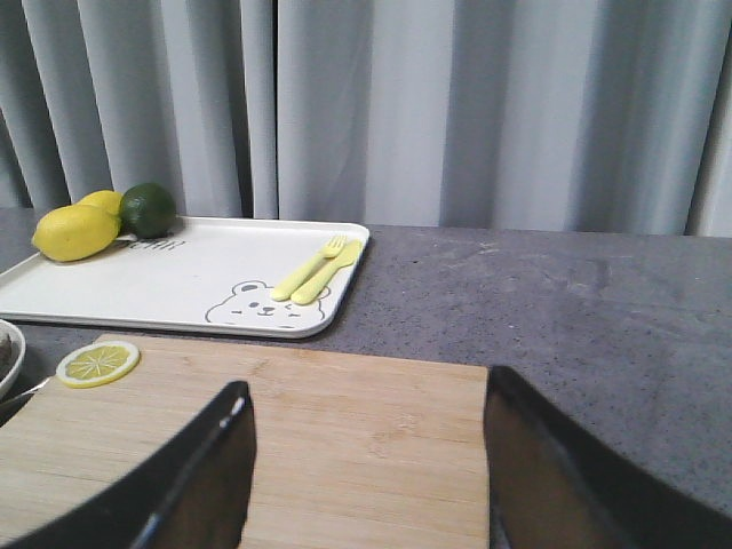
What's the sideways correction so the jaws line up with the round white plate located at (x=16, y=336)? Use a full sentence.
Lining my fingers up with the round white plate located at (x=16, y=336) takes a sideways move of 0.280 metres left.
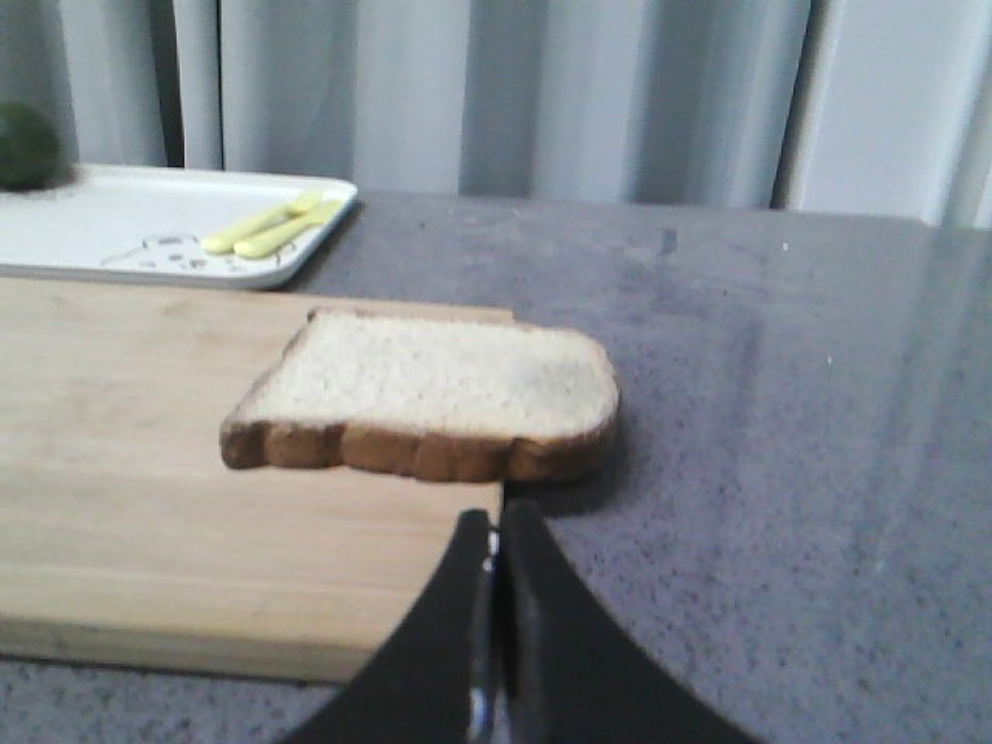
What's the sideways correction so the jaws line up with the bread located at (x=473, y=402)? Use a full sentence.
Lining my fingers up with the bread located at (x=473, y=402) takes a sideways move of 0.011 metres left.
